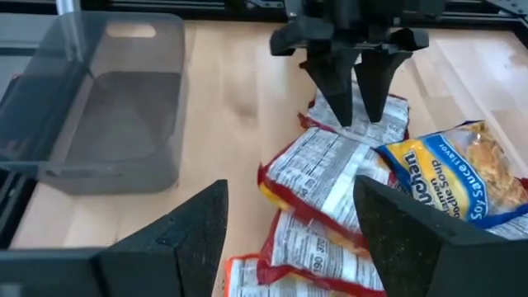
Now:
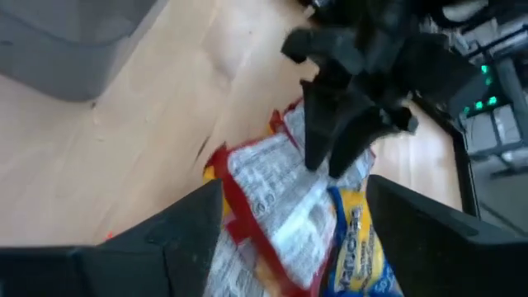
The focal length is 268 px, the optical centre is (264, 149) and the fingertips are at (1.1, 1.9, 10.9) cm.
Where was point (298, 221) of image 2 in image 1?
[342, 188]
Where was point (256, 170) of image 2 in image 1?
[293, 167]
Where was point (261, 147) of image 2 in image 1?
[294, 148]
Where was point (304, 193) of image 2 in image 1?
[345, 163]
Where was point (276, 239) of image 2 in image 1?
[326, 209]
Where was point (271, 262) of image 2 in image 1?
[334, 227]
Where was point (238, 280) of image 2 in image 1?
[318, 246]
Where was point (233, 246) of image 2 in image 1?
[305, 227]
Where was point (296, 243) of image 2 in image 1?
[345, 206]
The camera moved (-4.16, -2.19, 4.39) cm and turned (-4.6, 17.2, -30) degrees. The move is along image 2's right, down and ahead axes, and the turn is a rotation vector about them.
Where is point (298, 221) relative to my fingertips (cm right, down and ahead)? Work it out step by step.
In image 1: (342, 188)
Lens distortion: small
With the camera's turn undone = (342, 188) rotated by (4.6, -17.2, 30) degrees = (239, 178)
Disparity in x = 239 - 298 = -59 px
Pixels from centre = 239 - 264 = -25 px
Depth = (focal length * move right - pixels from centre * move ahead) / disparity = (268 * (-4.16) - (-25) * 4.39) / (-59) = (-1114.88 - (-109.75)) / (-59) = -1005.13 / (-59) = 17.0 cm
Right of the camera = (x - centre x) * depth / focal length = (298 - 264) * 17.0 / 268 = 2.2 cm
Down from the camera = (y - centre y) * depth / focal length = (221 - 149) * 17.0 / 268 = 4.6 cm
From the fingertips = (right, down, depth) - fingertips = (2.2, 4.6, 17.0) - (1.1, 1.9, 10.9) = (1.1, 2.7, 6.1) cm
Would closing now pinch that exact spot? no
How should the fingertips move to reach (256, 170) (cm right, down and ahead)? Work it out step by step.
In image 1: (293, 167)
Lens distortion: small
With the camera's turn undone = (293, 167) rotated by (4.6, -17.2, 30) degrees = (208, 138)
Disparity in x = 208 - 256 = -48 px
Pixels from centre = 208 - 264 = -56 px
Depth = (focal length * move right - pixels from centre * move ahead) / disparity = (268 * (-4.16) - (-56) * 4.39) / (-48) = (-1114.88 - (-245.84)) / (-48) = -869.04 / (-48) = 18.1 cm
Right of the camera = (x - centre x) * depth / focal length = (256 - 264) * 18.1 / 268 = -0.5 cm
Down from the camera = (y - centre y) * depth / focal length = (170 - 149) * 18.1 / 268 = 1.4 cm
From the fingertips = (right, down, depth) - fingertips = (-0.5, 1.4, 18.1) - (1.1, 1.9, 10.9) = (-1.6, -0.5, 7.2) cm
Would closing now pinch that exact spot? no
